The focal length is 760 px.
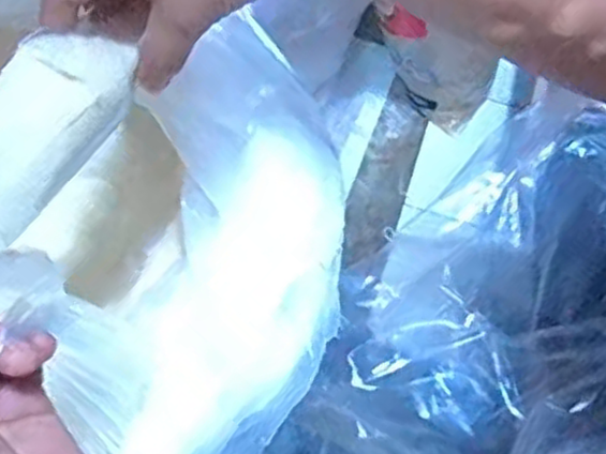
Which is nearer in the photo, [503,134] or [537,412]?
[537,412]

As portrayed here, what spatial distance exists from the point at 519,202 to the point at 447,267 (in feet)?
0.276

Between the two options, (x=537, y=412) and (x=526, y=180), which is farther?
(x=526, y=180)

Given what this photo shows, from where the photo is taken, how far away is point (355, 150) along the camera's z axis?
1.052 m

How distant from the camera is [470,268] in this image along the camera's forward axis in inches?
23.91

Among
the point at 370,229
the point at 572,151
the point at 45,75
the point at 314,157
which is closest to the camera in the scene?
the point at 45,75

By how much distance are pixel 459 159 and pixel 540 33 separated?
759mm

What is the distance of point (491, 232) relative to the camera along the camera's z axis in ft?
2.071

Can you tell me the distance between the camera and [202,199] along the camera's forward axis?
0.481 meters

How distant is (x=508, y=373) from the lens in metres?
0.579

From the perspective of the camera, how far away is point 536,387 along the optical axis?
22.11 inches

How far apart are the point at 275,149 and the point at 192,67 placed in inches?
2.81

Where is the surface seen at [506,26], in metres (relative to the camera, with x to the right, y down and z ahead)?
(0.083, -0.082, 0.312)

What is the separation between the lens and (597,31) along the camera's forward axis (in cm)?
30.0

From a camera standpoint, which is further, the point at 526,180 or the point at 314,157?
the point at 526,180

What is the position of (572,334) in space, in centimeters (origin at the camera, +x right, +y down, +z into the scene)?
(19.4, 7.8, 55.1)

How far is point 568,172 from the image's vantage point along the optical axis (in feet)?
1.877

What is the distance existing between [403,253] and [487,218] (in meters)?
0.078

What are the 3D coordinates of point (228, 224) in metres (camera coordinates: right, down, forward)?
(-0.046, -0.002, 0.475)

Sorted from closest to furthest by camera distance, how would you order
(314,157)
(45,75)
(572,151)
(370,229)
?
(45,75) → (314,157) → (572,151) → (370,229)

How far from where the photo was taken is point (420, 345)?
59.3 cm

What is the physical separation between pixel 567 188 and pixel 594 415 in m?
0.170

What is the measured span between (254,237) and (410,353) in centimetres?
18.8
